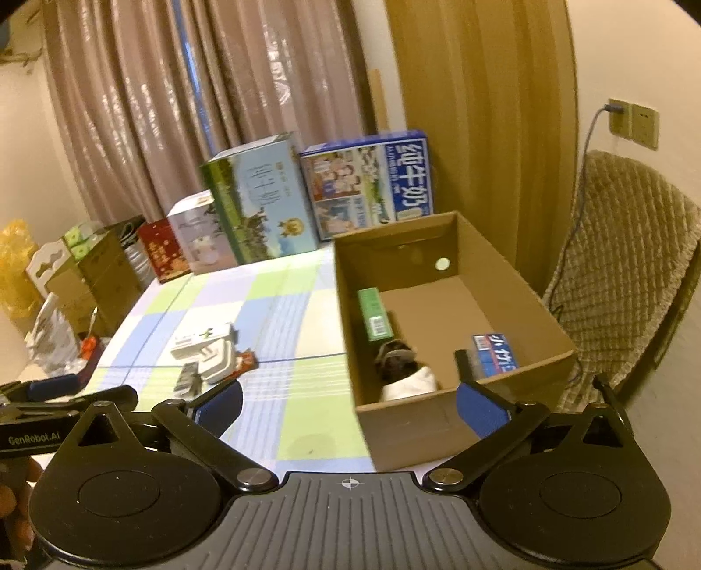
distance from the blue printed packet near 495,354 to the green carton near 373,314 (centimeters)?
17.6 cm
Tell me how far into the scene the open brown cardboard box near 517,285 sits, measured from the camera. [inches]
13.9 in
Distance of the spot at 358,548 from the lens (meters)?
0.040 m
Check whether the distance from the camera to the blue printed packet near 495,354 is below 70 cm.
yes
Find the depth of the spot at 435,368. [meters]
0.434 m
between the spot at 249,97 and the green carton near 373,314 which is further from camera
the spot at 249,97
